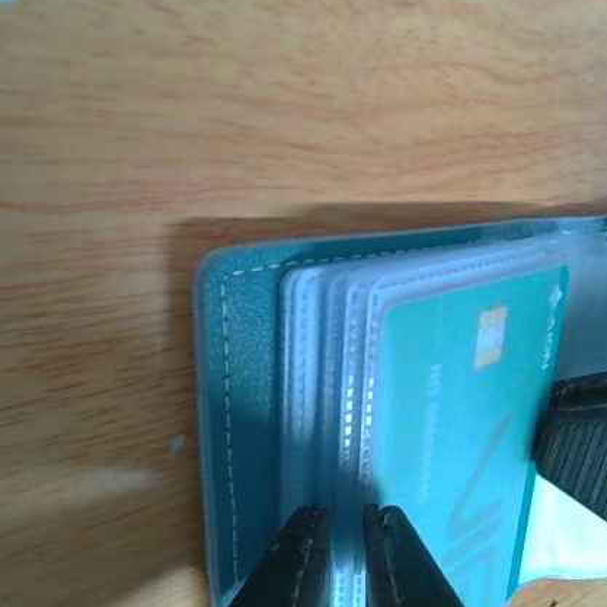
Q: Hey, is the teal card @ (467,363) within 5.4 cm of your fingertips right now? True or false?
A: True
